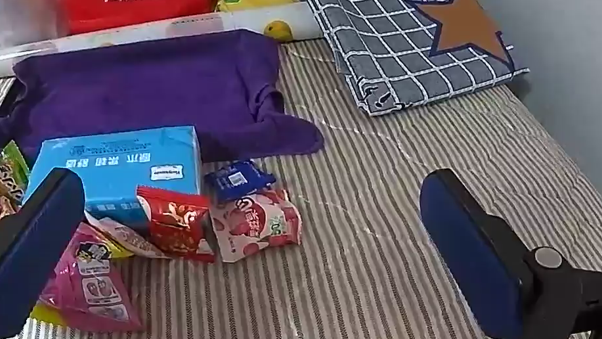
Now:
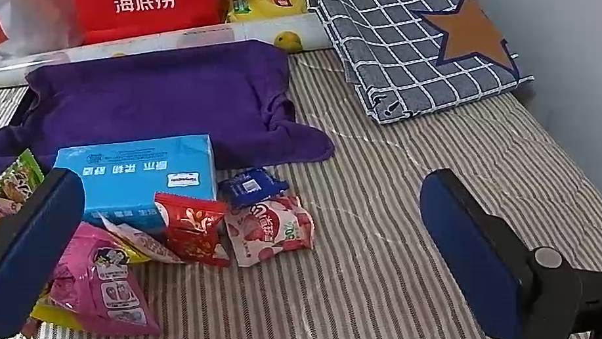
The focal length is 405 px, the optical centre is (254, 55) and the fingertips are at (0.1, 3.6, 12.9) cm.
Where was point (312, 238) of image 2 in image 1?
[300, 233]
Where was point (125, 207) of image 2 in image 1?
[108, 201]
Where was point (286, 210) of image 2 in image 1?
[273, 204]
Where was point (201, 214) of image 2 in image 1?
[184, 208]
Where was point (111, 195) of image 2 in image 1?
[94, 188]
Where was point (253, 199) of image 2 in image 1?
[239, 192]
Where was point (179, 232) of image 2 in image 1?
[162, 227]
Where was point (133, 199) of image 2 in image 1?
[116, 192]
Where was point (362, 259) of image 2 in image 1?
[350, 255]
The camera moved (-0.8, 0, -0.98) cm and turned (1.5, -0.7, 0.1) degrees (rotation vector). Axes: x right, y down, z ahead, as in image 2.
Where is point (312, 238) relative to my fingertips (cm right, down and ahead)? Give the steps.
In image 1: (300, 233)
Lens distortion: too large to triangulate
Estimated depth ≈ 31.9 cm
Right of the camera ≈ 5.0 cm
Down from the camera ≈ 15.8 cm
From the fingertips = (right, down, depth) − fingertips = (5.0, 15.8, 31.9) − (0.1, 3.6, 12.9) = (4.9, 12.2, 19.0) cm
Would closing now pinch that exact spot? no
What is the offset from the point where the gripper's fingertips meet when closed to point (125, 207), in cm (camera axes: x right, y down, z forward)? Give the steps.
In image 1: (108, 201)
Lens distortion: too large to triangulate
Estimated depth ≈ 30.0 cm
Right of the camera ≈ -10.5 cm
Down from the camera ≈ 12.4 cm
From the fingertips = (right, down, depth) − fingertips = (-10.5, 12.4, 30.0) − (0.1, 3.6, 12.9) = (-10.6, 8.8, 17.1) cm
Would closing now pinch that exact spot? no
